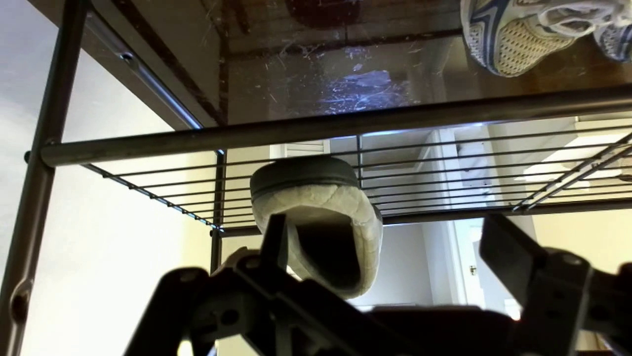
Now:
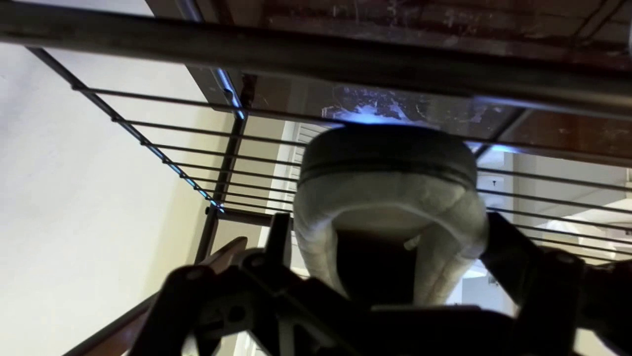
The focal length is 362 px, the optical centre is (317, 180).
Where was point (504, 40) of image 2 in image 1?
[394, 58]
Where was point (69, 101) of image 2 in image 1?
[79, 170]
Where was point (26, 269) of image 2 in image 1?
[78, 315]
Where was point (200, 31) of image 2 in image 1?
[171, 137]
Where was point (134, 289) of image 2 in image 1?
hidden
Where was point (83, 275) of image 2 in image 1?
[124, 312]
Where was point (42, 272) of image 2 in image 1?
[91, 316]
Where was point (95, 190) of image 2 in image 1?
[117, 238]
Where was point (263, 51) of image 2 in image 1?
[207, 140]
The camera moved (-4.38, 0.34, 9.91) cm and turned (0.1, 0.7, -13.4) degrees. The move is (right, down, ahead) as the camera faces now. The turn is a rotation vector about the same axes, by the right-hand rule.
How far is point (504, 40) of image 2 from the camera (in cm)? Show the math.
In image 1: (394, 58)
Lens distortion: small
Without the rotation = (394, 58) rotated by (-0.1, -0.7, 13.4) degrees = (415, 80)
Disparity in x = 415 - 504 = -89 px
Pixels from centre = 415 - 317 = 98 px
Depth = (focal length * move right - pixels from centre * move ahead) / disparity = (362 * (-4.38) - 98 * 9.91) / (-89) = (-1585.56 - 971.18) / (-89) = -2556.74 / (-89) = 28.7 cm
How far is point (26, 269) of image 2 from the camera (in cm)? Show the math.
In image 1: (78, 315)
Lens distortion: small
Without the rotation = (78, 315) rotated by (-0.1, -0.7, 13.4) degrees = (46, 257)
Disparity in x = 46 - 26 = 20 px
Pixels from centre = 46 - 317 = -271 px
Depth = (focal length * move right - pixels from centre * move ahead) / disparity = (362 * (-4.38) - (-271) * 9.91) / 20 = (-1585.56 - (-2685.61)) / 20 = 1100.05 / 20 = 55.0 cm
